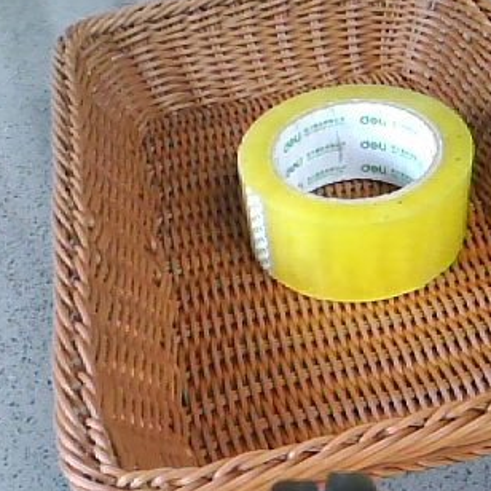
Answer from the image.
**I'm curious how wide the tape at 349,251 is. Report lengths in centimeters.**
10.0cm wide.

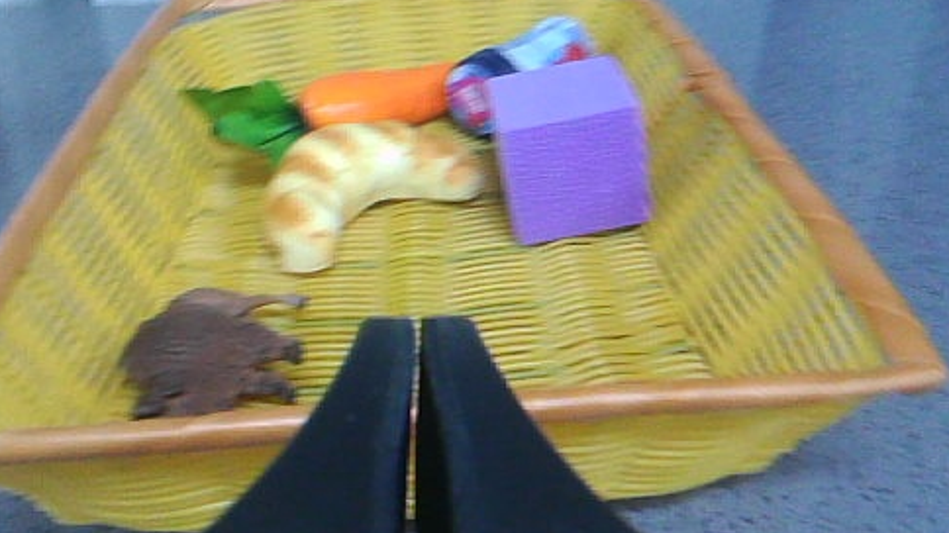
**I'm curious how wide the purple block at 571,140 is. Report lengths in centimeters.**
6.3cm wide.

